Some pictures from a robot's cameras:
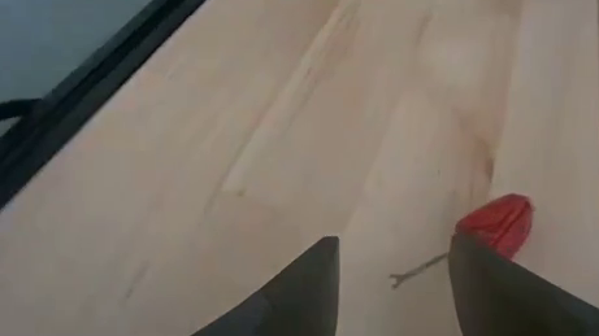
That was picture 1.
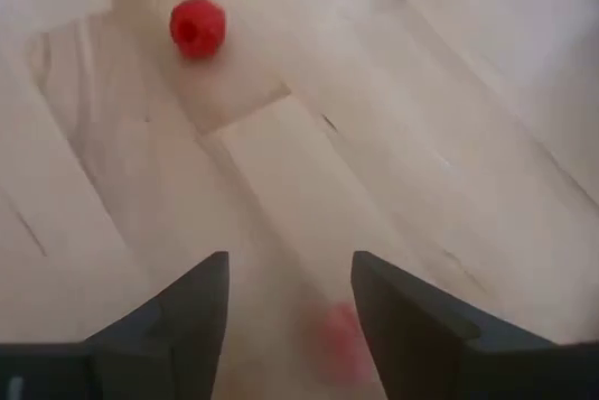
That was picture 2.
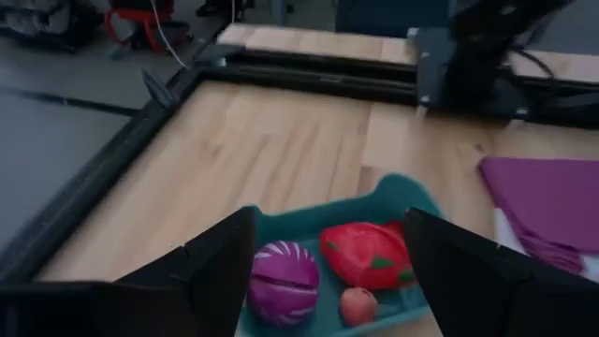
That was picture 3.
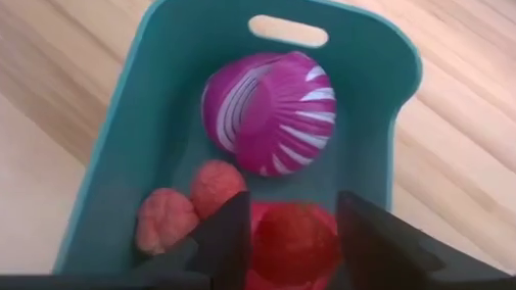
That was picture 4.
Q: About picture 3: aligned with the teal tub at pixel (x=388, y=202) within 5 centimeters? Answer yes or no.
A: no
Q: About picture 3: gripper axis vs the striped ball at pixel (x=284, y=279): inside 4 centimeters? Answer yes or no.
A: no
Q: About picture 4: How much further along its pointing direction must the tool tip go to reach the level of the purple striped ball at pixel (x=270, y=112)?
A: 2.8 centimeters
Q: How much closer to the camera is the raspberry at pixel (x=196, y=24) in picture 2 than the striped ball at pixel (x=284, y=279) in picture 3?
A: 5.2 centimeters
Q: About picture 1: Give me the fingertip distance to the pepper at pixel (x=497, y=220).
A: 5.0 centimeters
